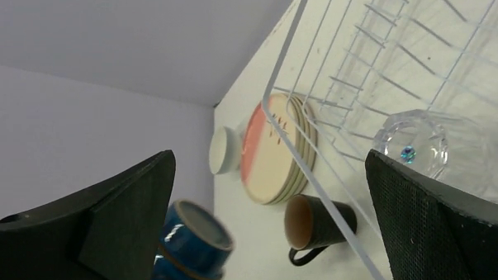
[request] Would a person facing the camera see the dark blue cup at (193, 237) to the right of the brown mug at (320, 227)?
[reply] Yes.
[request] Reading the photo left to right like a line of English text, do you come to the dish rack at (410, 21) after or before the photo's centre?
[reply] After.
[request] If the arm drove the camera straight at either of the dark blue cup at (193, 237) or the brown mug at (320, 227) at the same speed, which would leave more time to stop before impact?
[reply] The brown mug.
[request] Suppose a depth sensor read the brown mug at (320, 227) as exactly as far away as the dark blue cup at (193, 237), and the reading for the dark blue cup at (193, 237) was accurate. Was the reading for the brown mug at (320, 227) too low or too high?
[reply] Too low.
